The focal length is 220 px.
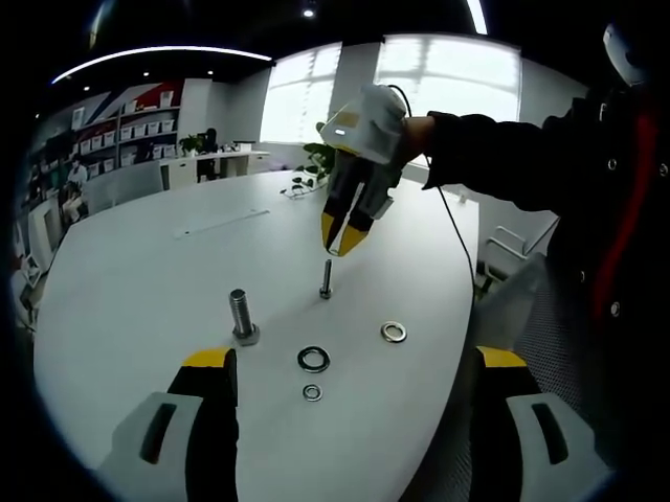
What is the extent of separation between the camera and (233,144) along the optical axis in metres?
2.953

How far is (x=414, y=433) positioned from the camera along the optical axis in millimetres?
156

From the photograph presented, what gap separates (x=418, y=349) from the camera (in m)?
0.259

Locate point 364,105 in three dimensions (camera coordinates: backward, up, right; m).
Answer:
(-0.168, 0.137, 0.018)

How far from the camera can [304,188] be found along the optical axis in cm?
93.5

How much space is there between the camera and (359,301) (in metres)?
0.330

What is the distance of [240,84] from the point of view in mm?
3515

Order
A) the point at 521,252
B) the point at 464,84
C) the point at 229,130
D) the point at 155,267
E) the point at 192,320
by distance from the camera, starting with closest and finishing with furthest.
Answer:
the point at 192,320 < the point at 155,267 < the point at 521,252 < the point at 464,84 < the point at 229,130

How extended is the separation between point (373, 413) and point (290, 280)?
23.9cm

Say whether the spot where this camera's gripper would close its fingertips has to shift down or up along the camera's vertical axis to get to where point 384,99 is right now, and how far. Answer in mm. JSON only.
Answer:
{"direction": "up", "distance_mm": 191}

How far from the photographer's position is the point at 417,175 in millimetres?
2250

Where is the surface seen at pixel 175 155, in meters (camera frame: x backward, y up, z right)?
(-2.705, 1.736, -2.952)

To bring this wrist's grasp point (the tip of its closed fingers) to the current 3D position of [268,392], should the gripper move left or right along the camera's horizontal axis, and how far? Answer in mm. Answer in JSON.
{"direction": "left", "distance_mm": 80}

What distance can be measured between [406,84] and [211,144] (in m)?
2.846

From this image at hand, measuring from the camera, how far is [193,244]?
0.397 metres

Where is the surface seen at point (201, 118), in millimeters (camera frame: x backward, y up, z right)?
(-3458, 3048, -3211)

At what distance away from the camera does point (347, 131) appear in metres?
0.176

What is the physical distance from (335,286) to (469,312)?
0.796ft

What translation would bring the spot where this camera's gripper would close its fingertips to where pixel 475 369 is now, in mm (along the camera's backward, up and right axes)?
(33, 3, 59)

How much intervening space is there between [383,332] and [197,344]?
23.8cm

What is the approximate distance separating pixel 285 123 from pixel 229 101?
2.333m

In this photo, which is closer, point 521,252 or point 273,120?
point 521,252

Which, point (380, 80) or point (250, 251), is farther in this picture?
point (380, 80)

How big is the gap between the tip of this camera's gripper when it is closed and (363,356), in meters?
0.141

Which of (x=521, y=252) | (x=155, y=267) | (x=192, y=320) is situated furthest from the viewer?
(x=521, y=252)

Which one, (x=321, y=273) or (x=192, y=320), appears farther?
(x=321, y=273)

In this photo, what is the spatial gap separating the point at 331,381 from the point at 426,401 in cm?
10.7
